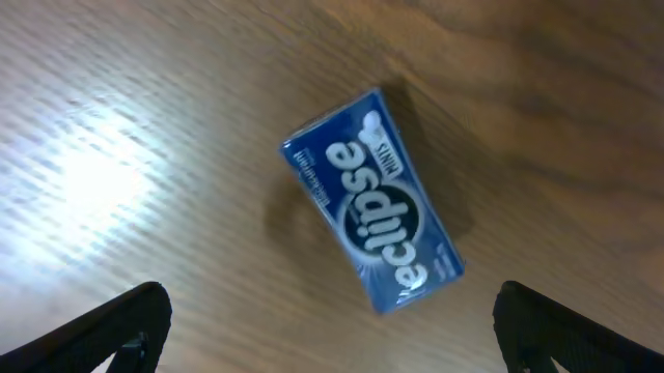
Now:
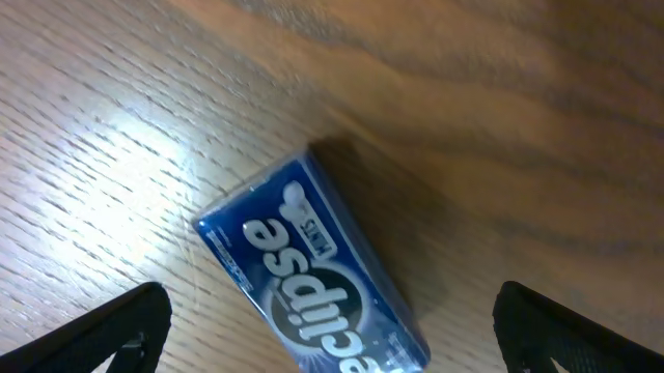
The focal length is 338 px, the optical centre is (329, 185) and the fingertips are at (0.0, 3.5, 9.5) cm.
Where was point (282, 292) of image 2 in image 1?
[354, 207]
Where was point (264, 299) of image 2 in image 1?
[338, 213]
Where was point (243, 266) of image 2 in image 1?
[323, 183]
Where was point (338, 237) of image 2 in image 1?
[403, 160]
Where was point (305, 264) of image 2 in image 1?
[376, 182]
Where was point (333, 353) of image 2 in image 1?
[391, 262]
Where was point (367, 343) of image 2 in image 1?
[419, 252]
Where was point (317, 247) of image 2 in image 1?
[387, 167]
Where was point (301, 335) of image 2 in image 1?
[365, 246]
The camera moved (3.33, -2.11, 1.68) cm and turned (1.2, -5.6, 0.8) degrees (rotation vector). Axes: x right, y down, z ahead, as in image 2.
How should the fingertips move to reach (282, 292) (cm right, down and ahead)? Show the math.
Match in image 1: (354, 207)
Lens distortion: small
Without the rotation = (354, 207) rotated by (-1.2, 5.6, -0.8) degrees = (388, 214)
Shift in x = 388 - 282 = 106 px
Pixels from centre = 388 - 329 = 59 px
Depth = (focal length * move right - pixels from centre * move ahead) / shift = (338 * 3.33 - 59 * 1.68) / 106 = (1125.54 - 99.12) / 106 = 1026.42 / 106 = 9.7 cm
Right of the camera = (x - centre x) * depth / focal length = (282 - 329) * 9.7 / 338 = -1.3 cm
Down from the camera = (y - centre y) * depth / focal length = (292 - 185) * 9.7 / 338 = 3.1 cm
From the fingertips = (right, down, depth) - fingertips = (-1.3, 3.1, 9.7) - (0.0, 3.5, 9.5) = (-1.3, -0.4, 0.2) cm
Between the fingers? yes
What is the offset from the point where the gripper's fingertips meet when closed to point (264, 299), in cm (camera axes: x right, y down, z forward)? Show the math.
Match in image 1: (338, 213)
Lens distortion: small
Without the rotation = (338, 213) rotated by (-1.2, 5.6, -0.8) degrees = (372, 220)
Shift in x = 372 - 264 = 108 px
Pixels from centre = 372 - 329 = 43 px
Depth = (focal length * move right - pixels from centre * move ahead) / shift = (338 * 3.33 - 43 * 1.68) / 108 = (1125.54 - 72.24) / 108 = 1053.3 / 108 = 9.8 cm
Right of the camera = (x - centre x) * depth / focal length = (264 - 329) * 9.8 / 338 = -1.9 cm
Down from the camera = (y - centre y) * depth / focal length = (299 - 185) * 9.8 / 338 = 3.3 cm
From the fingertips = (right, down, depth) - fingertips = (-1.9, 3.3, 9.8) - (0.0, 3.5, 9.5) = (-1.9, -0.2, 0.3) cm
Between the fingers? yes
